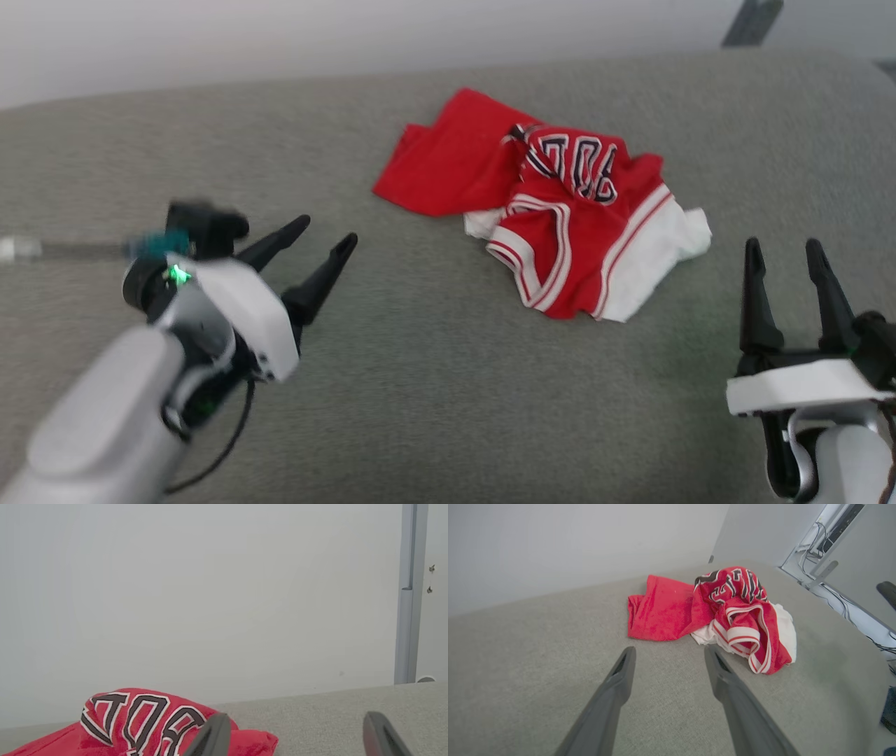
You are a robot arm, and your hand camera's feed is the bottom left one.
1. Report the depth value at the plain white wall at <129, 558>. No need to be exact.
Approx. 56 centimeters
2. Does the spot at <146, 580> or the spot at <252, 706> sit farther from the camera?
The spot at <146, 580>
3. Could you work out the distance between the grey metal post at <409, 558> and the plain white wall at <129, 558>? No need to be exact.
Approx. 47 centimeters
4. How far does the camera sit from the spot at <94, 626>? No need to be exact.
Approx. 59 centimeters
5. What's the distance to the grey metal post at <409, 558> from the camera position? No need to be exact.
Approx. 55 centimeters
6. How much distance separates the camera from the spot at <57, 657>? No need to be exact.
Approx. 61 centimeters
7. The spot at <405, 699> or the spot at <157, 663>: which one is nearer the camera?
The spot at <405, 699>
